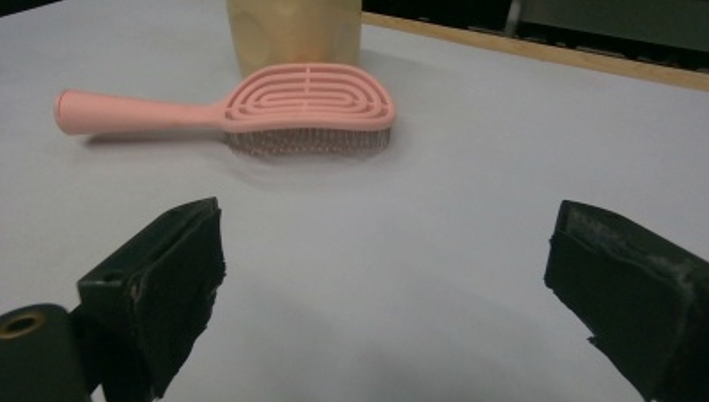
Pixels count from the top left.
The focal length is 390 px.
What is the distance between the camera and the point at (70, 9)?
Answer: 48.2 cm
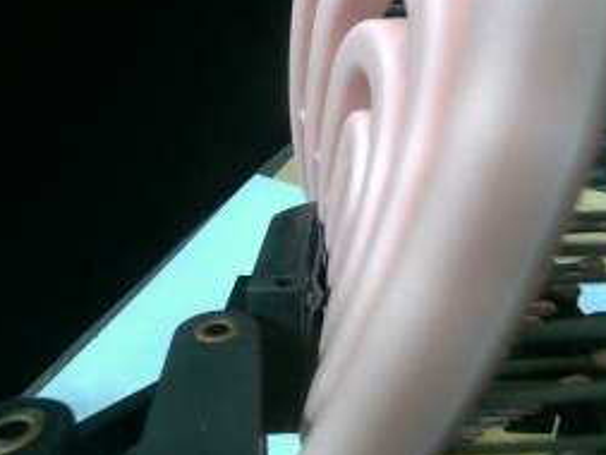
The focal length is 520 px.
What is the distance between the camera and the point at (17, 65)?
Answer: 67.8 cm
